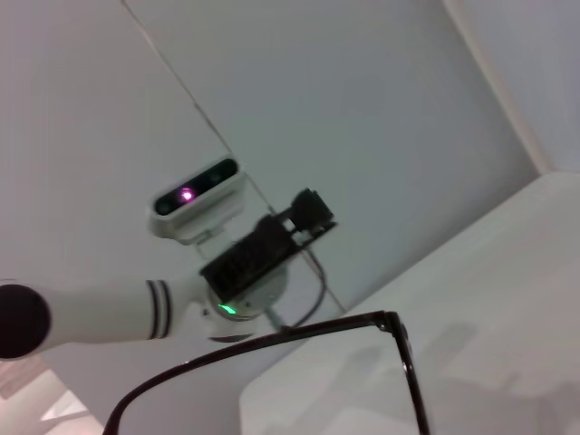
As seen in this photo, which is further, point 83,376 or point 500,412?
point 83,376

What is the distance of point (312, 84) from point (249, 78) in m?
0.087

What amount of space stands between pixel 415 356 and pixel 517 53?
41.1cm

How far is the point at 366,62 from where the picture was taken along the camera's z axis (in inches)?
30.04

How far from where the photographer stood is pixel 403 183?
2.694ft

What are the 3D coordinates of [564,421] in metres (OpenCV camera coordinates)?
(0.217, 0.164, 0.448)

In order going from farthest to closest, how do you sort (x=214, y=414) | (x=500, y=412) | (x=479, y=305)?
(x=214, y=414), (x=479, y=305), (x=500, y=412)

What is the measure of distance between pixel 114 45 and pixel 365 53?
329 millimetres

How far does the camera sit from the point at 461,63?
793mm

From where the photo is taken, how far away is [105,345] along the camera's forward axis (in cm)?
77.2

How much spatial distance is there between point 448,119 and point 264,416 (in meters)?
0.494

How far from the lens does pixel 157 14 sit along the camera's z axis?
0.687m

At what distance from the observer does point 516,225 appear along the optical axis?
0.776 metres

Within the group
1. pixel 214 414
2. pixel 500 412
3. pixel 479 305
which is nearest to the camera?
pixel 500 412

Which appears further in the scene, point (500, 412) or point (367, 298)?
point (367, 298)

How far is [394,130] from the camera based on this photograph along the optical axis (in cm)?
79.7

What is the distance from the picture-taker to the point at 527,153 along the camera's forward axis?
2.810 ft

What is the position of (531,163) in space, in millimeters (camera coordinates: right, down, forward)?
(366, -87, 863)

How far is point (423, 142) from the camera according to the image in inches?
31.98

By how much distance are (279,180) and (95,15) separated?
12.18 inches

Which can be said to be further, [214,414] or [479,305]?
[214,414]

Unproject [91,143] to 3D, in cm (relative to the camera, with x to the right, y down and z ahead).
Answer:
(-26.2, -9.7, 70.6)

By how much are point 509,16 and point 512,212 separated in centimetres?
28.0
